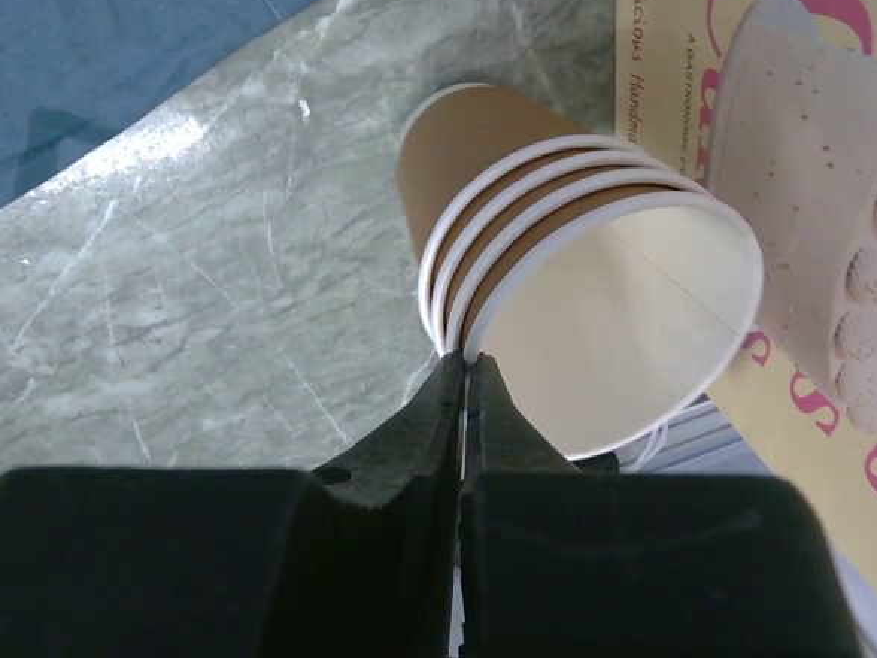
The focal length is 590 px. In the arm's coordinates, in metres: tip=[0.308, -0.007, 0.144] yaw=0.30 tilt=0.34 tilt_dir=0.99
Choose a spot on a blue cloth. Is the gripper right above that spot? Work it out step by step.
Blue cloth: at (111, 24)
Where the gripper would land: (408, 193)
Gap right in the picture ≈ -0.089 m
Gap up in the picture ≈ 0.061 m
Picture right, in the arm's axes = (cos(yaw), sin(yaw)) = (cos(0.30), sin(0.30)) = (0.955, 0.296)
Picture up, in the arm's axes = (-sin(yaw), cos(yaw)) = (-0.296, 0.955)
Move = gap right × picture right + gap up × picture up = -0.089 × (0.955, 0.296) + 0.061 × (-0.296, 0.955) = (-0.103, 0.032) m
New position = tip + move = (0.308, -0.007) + (-0.103, 0.032) = (0.205, 0.025) m
Distance to move = √((-0.103)² + 0.032²) = 0.108 m
Lined up (within 0.02 m)? 0.108 ≥ 0.02, so no
